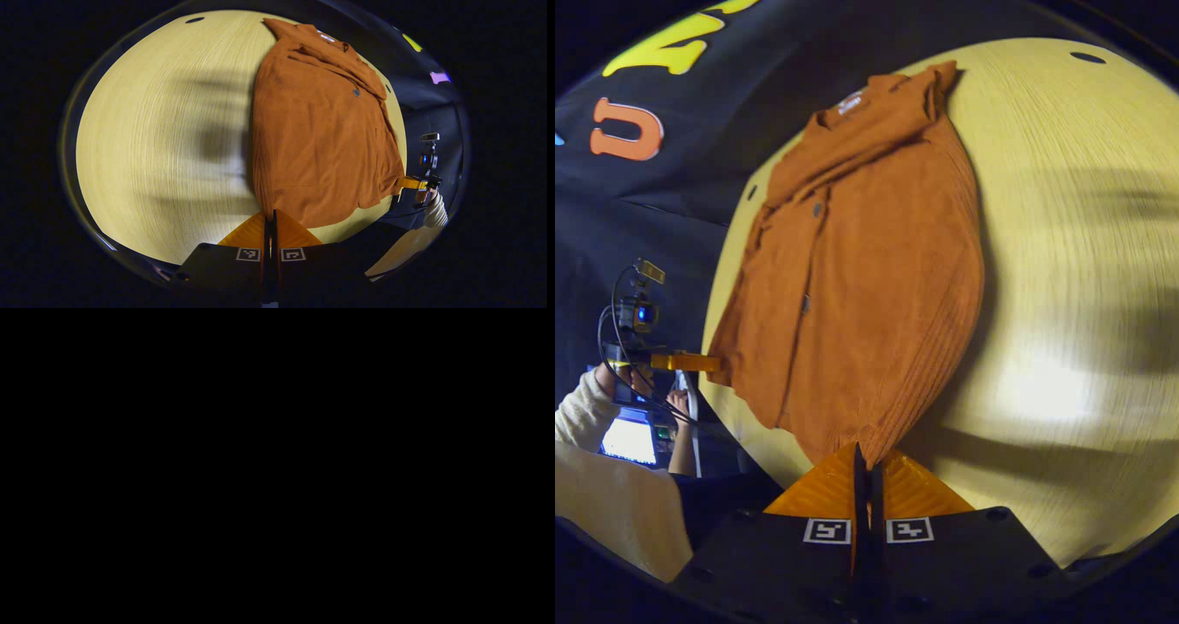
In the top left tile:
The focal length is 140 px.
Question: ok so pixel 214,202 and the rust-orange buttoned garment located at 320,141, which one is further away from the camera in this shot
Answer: rust-orange buttoned garment located at 320,141

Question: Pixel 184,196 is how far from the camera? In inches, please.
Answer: 5.9

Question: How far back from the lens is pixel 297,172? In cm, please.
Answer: 20.3

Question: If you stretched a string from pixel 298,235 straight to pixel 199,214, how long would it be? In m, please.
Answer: 0.142

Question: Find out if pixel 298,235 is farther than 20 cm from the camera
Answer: no

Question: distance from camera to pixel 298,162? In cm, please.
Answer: 20.4

